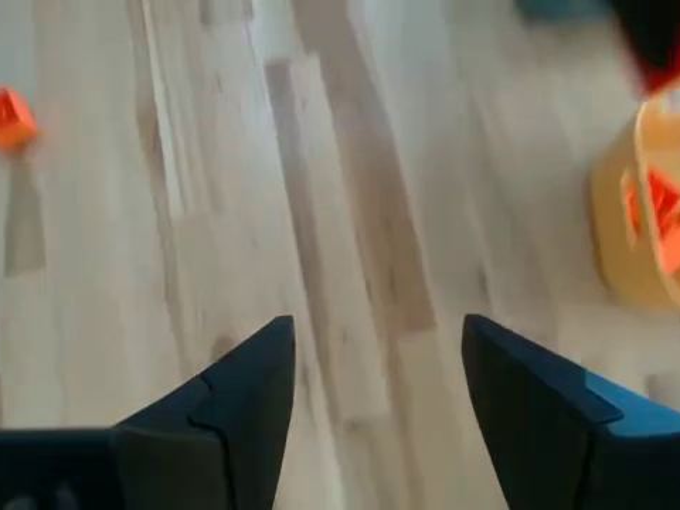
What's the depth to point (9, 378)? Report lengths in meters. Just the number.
0.316
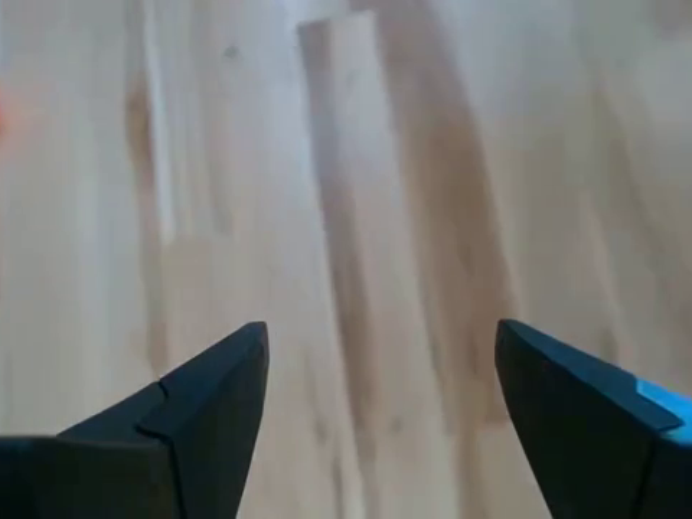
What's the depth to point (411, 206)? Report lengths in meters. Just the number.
0.246
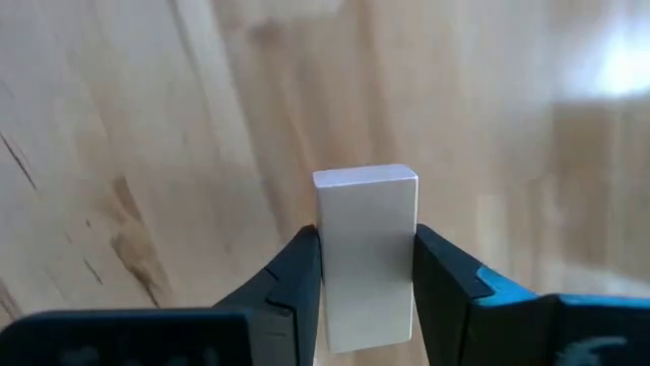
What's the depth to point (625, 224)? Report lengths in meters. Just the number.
0.178
